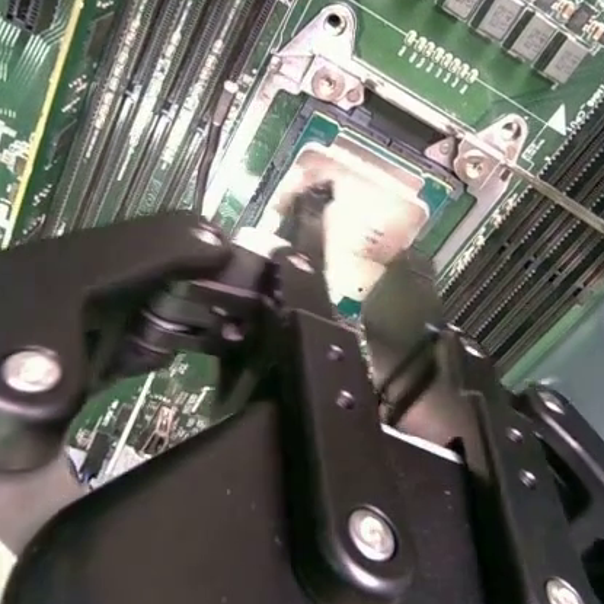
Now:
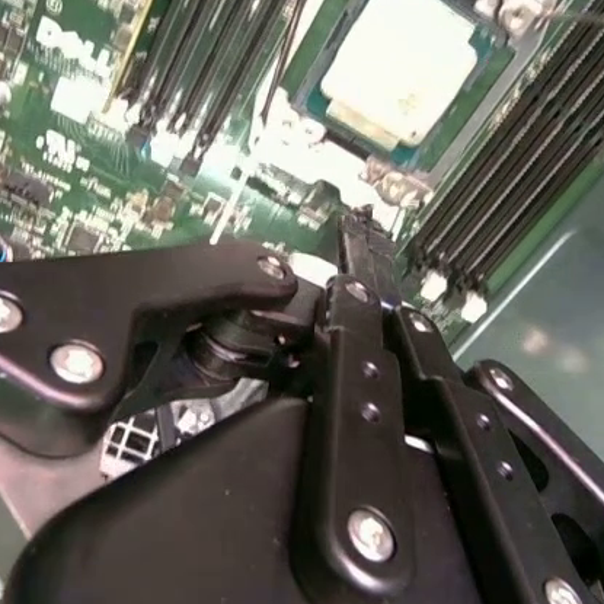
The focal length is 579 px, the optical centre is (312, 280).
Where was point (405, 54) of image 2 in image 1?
[344, 210]
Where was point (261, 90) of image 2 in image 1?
hidden
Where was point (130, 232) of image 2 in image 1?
hidden
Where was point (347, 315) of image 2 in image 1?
on the gripper
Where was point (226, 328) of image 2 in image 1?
moved
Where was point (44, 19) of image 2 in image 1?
out of view
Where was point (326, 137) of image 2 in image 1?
hidden
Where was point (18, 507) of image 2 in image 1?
on the gripper
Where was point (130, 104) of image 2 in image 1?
hidden
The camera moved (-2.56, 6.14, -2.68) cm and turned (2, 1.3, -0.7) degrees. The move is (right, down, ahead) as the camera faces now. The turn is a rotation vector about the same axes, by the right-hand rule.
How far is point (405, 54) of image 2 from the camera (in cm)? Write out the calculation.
In image 1: (344, 210)
Lens distortion: small
Without the rotation = (344, 210) rotated by (-2, -1.3, 0.7) degrees = (331, 231)
Shift in y = 231 - 54 = 177 px
Pixels from centre = 231 - 280 = -49 px
Depth = (focal length · move down - pixels from centre · move ahead) / shift = (579 · 6.14 - (-49) · (-2.68)) / 177 = (3555.06 - 131.32) / 177 = 3423.74 / 177 = 19.3 cm
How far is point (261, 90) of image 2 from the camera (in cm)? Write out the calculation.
In image 1: hidden, so can't triangulate
Depth by eye ≈ 20.4 cm
